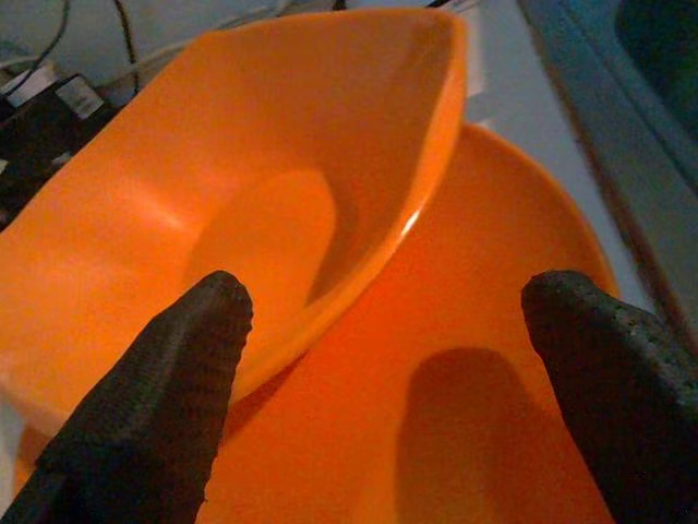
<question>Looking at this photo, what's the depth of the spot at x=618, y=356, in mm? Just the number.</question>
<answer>67</answer>
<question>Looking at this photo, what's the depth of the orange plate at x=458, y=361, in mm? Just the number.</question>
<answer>119</answer>
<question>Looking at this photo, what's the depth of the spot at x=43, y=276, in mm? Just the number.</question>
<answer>190</answer>
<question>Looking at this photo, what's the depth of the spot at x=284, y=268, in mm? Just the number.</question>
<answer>187</answer>
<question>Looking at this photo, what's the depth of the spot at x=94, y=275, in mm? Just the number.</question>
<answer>202</answer>
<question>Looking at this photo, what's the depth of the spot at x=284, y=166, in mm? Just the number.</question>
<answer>219</answer>
